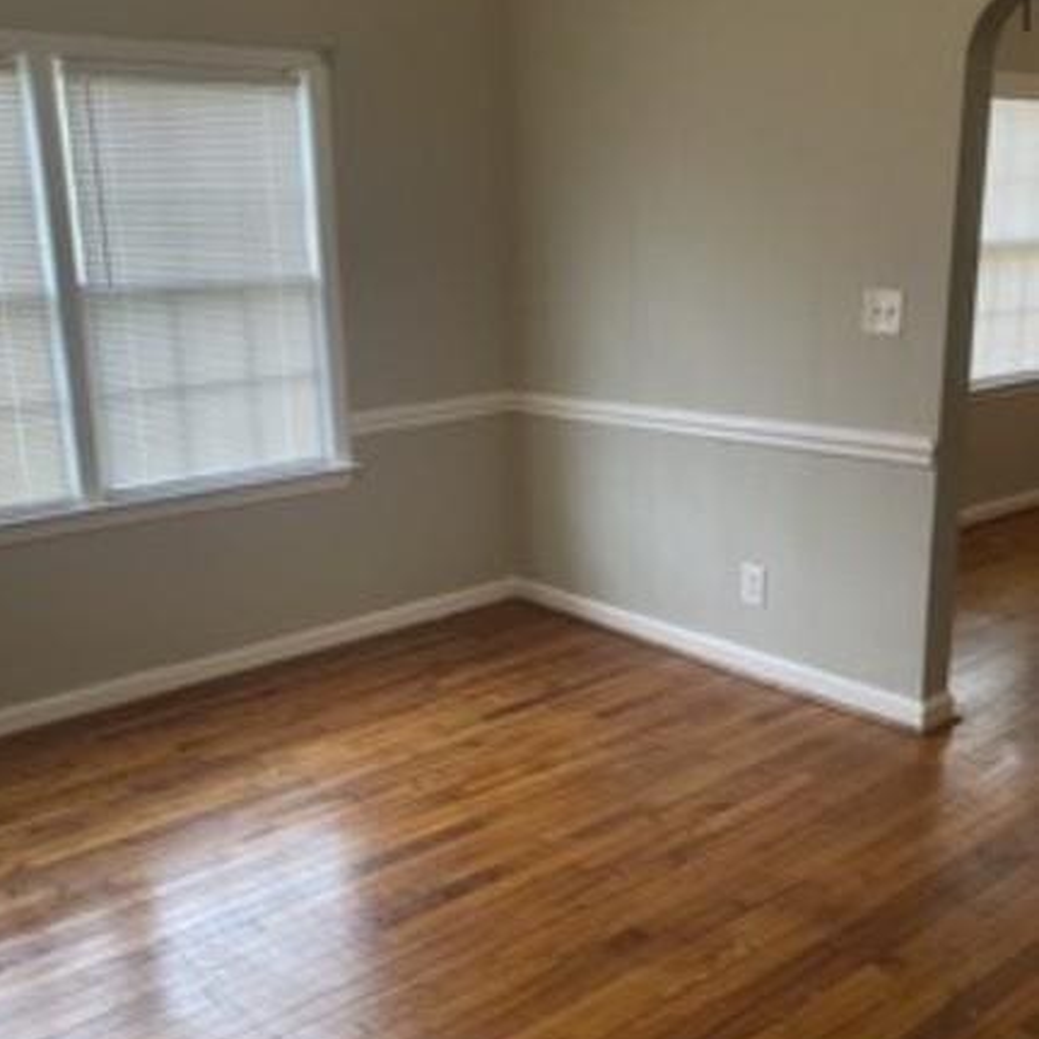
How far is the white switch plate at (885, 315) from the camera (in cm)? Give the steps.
Endpoints: (882, 287), (882, 337)
Physical span ≈ 14.0 cm
Apparent span = 337 - 287 = 50 px
Focal length ≈ 1140 px
Depth = focal length × physical span / apparent span = 1140 × 14.0 / 50 = 319.2 cm
